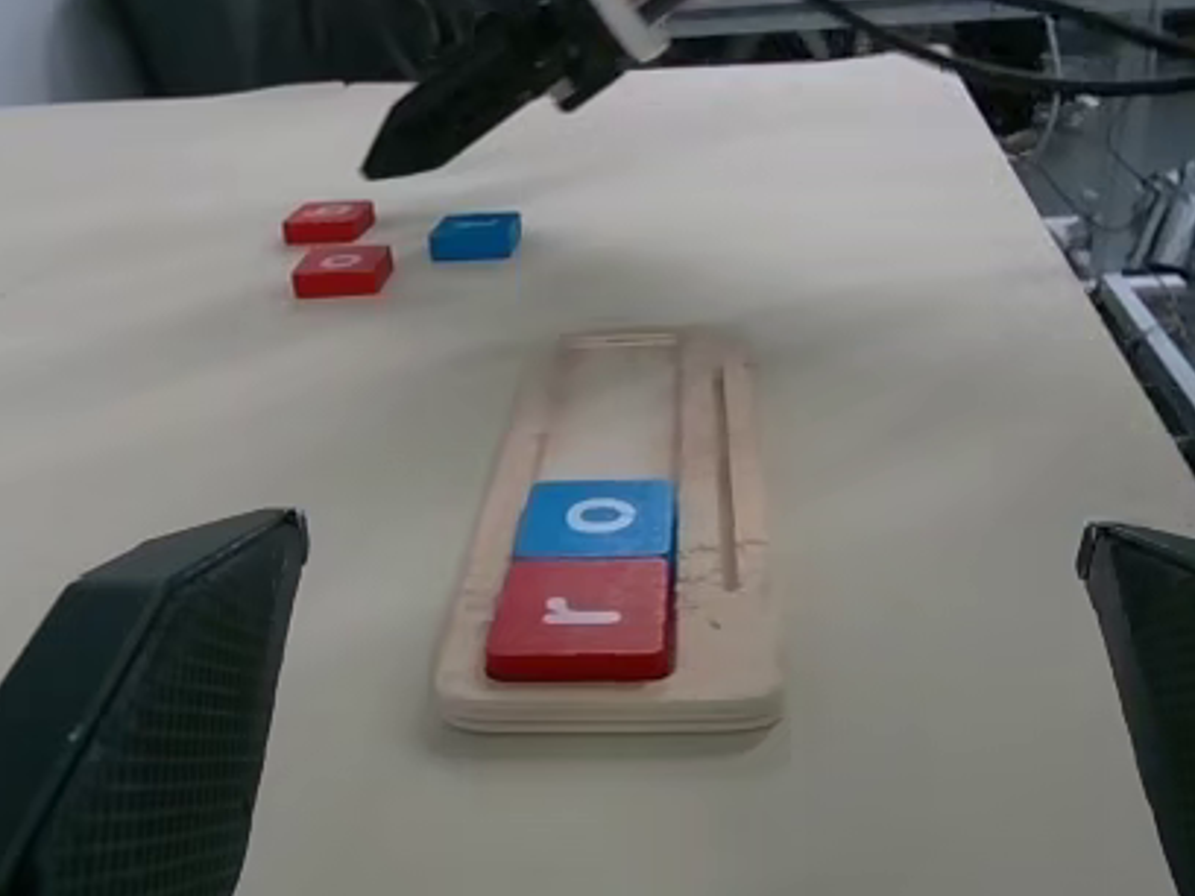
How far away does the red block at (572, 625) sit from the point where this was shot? around 20.8 centimetres
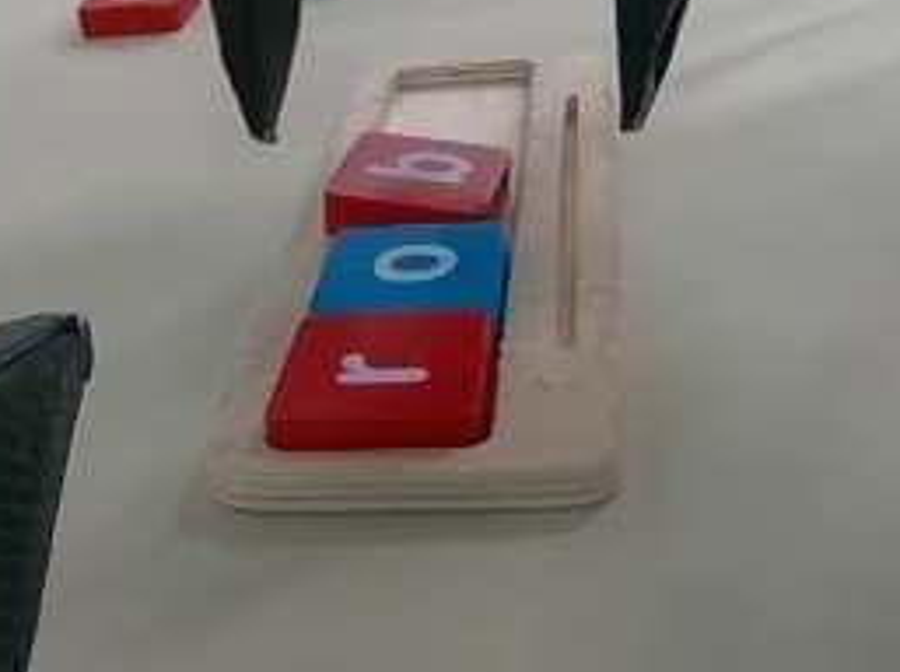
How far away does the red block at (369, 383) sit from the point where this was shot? around 21.9 centimetres
